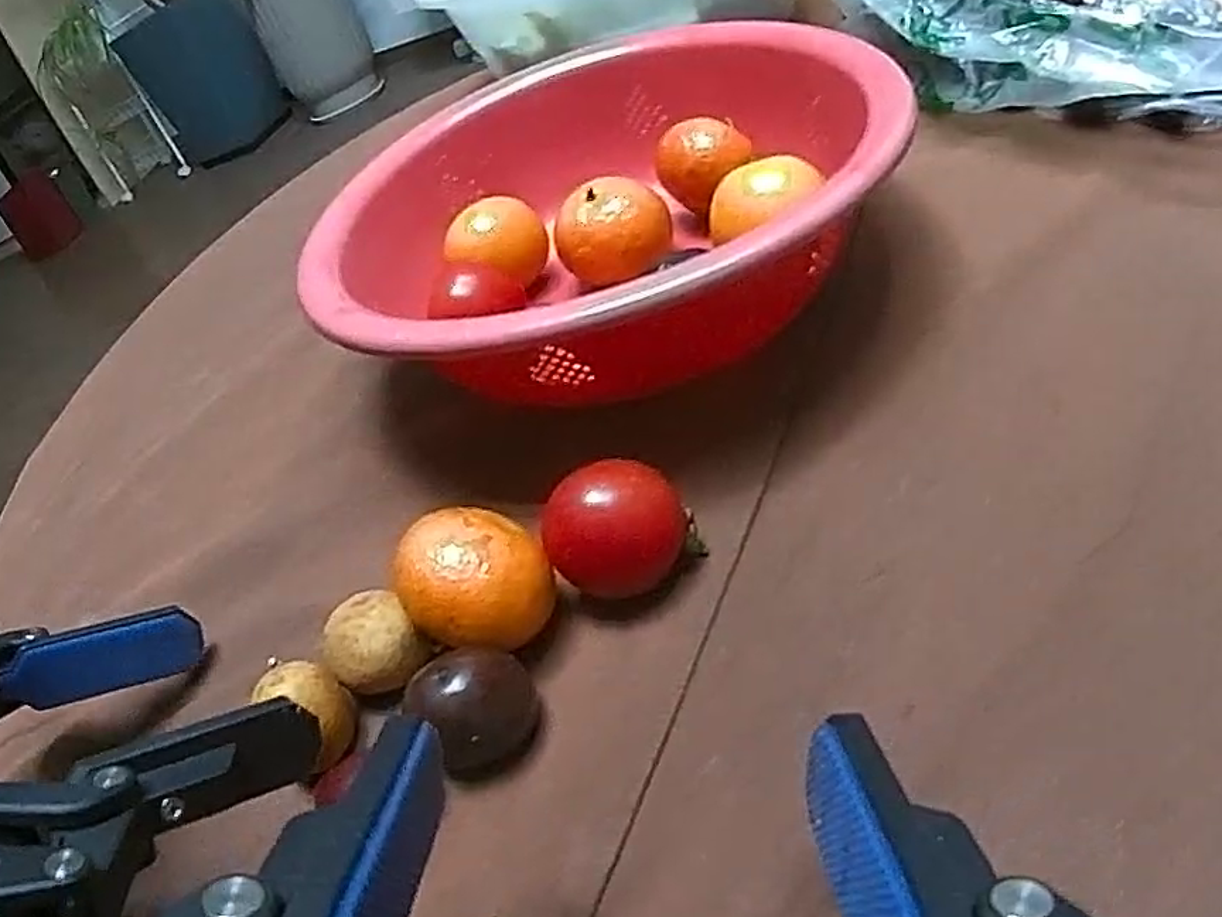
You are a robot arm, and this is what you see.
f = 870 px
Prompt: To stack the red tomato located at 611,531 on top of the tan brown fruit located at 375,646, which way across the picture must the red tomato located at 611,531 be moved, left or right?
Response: Left.

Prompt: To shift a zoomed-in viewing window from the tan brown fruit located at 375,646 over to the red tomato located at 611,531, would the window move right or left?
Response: Right.

